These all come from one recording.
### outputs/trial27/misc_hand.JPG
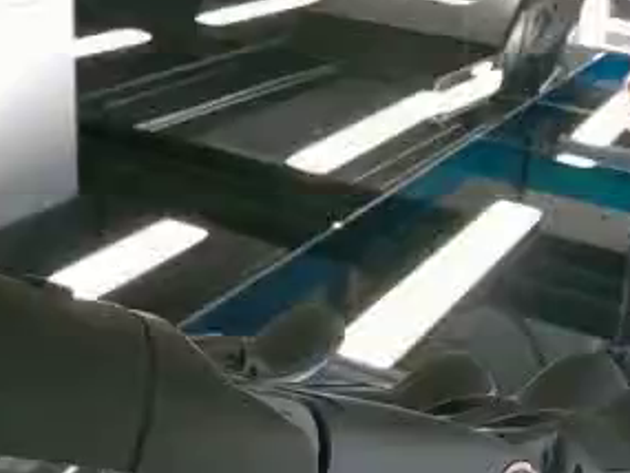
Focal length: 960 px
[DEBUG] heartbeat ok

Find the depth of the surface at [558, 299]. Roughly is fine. 3.7 meters
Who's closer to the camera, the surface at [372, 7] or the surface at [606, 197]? the surface at [606, 197]
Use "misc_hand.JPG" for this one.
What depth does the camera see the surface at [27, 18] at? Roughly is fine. 3.8 meters
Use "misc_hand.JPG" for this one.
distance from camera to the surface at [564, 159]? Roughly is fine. 4.5 meters
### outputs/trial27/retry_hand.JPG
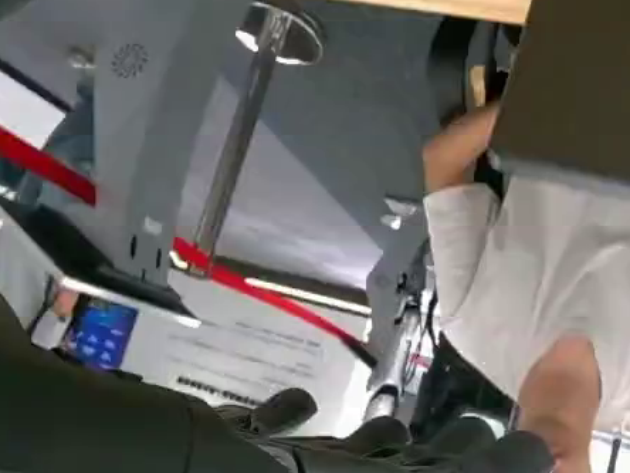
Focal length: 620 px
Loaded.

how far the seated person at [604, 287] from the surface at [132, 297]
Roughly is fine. 0.9 meters
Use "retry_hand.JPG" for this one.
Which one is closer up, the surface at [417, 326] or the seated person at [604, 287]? the seated person at [604, 287]
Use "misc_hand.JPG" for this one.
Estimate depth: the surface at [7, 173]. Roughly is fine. 3.9 meters
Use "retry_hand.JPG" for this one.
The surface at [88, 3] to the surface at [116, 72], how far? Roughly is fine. 1.2 meters
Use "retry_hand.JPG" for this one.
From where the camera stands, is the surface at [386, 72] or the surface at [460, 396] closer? the surface at [460, 396]
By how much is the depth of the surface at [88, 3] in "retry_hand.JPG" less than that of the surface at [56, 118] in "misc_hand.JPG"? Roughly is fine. 1.5 meters
